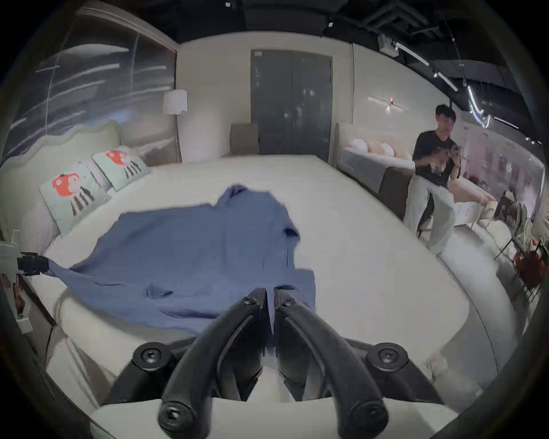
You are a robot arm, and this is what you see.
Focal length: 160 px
The surface at x=339, y=166 from the surface at x=385, y=285, distance in mm? Reply in plain English.
=> Straight-line distance, the surface at x=339, y=166 to the surface at x=385, y=285: 2822 mm.
At which pixel can you see a blue T-shirt, and how far away, in mm?
=> x=192, y=255, 316 mm
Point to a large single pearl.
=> I can't find the large single pearl in this picture.
